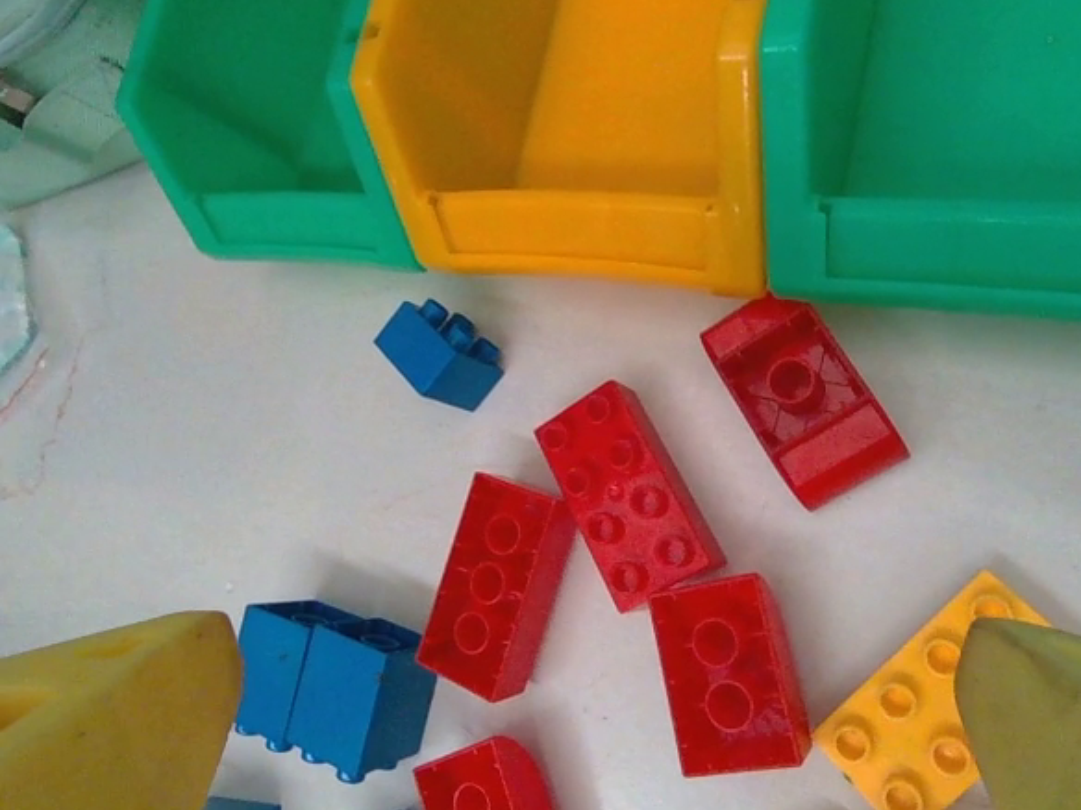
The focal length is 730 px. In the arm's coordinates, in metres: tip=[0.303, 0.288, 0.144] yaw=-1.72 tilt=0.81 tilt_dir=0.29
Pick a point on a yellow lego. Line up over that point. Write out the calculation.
Yellow lego: pixel (907, 725)
Spot straight below the gripper: (767, 613)
Error right in the image ~ 0.031 m
Error up in the image ~ -0.028 m
Image right, in the arm's axes = (cos(yaw), sin(yaw)) = (cos(-1.72), sin(-1.72)) = (-0.149, -0.989)
Image up, in the arm's axes = (-sin(yaw), cos(yaw)) = (0.989, -0.149)
Move = error right * image right + error up * image up = 0.031 * (-0.149, -0.989) + (-0.028) * (0.989, -0.149) = (-0.032, -0.026) m
Target = tip + move = (0.303, 0.288) + (-0.032, -0.026) = (0.271, 0.262) m
Length of the move = sqrt((-0.032)**2 + (-0.026)**2) = 0.041 m
Lined up to begin with (within 0.02 m)? 0.041 >= 0.02, so no
